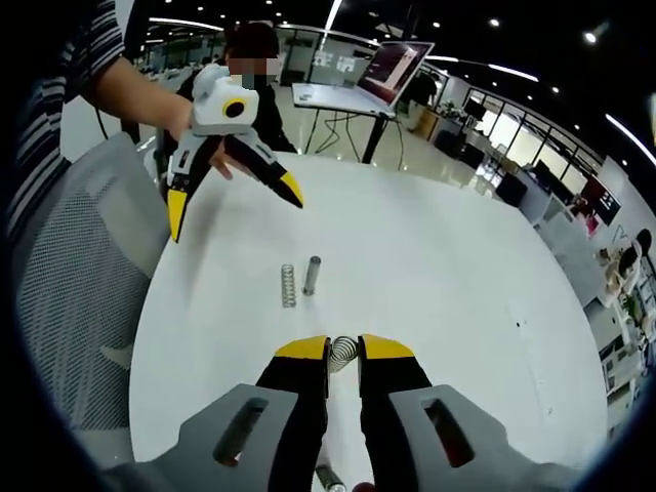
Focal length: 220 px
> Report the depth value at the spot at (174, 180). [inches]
6.4 inches from the camera.
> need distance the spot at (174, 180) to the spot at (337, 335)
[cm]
approx 23.6 centimeters
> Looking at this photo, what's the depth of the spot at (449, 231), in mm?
The depth is 438 millimeters.
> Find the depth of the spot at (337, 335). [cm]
22.4 centimeters or so.
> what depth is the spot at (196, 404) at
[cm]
12.8 centimeters from the camera.
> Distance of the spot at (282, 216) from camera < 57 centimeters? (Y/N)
Y.
